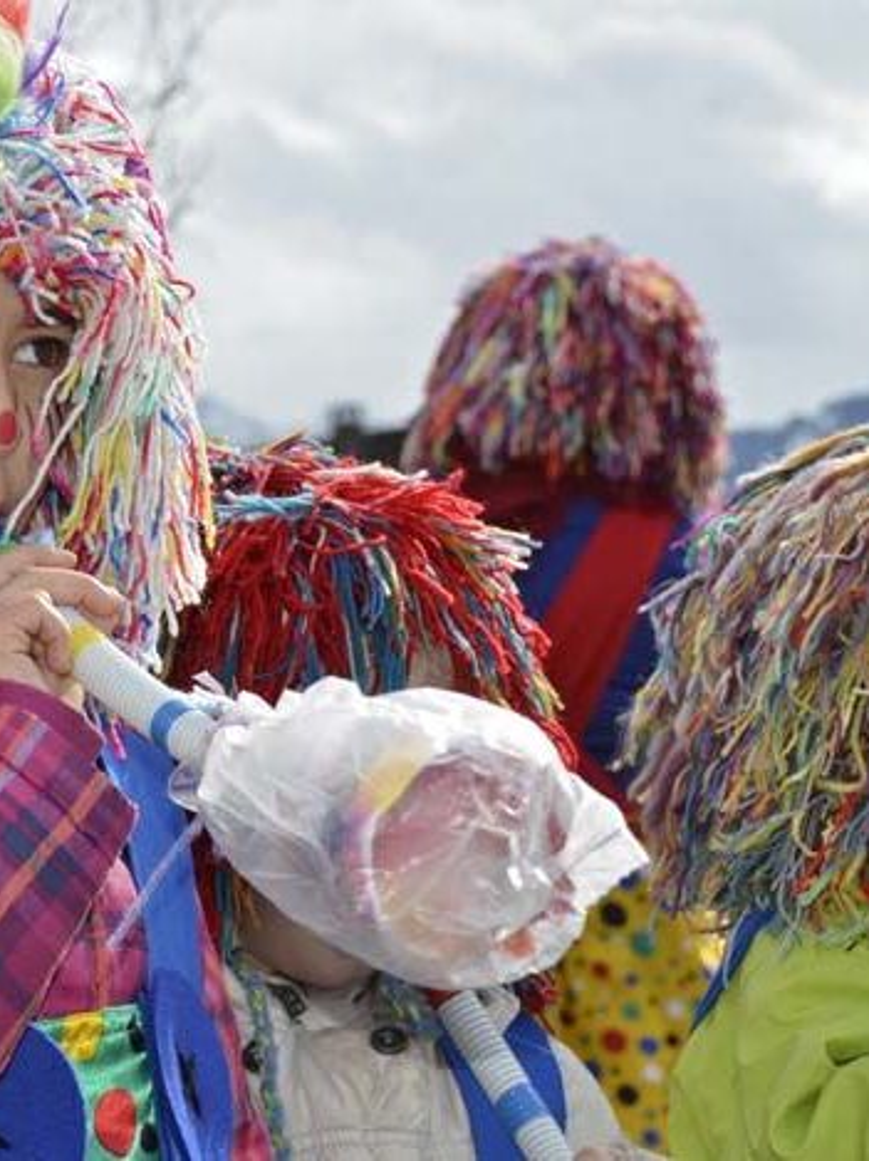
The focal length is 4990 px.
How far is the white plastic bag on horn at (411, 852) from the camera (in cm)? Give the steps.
Opposite edges: (239, 695), (550, 968)
True span ≈ 18.3 cm
Span in pixels = √((550 - 239)² + (968 - 695)²) = 414 px
Depth = focal length · true span / span in pixels = 4990 · 18.3 / 414 = 220.6 cm
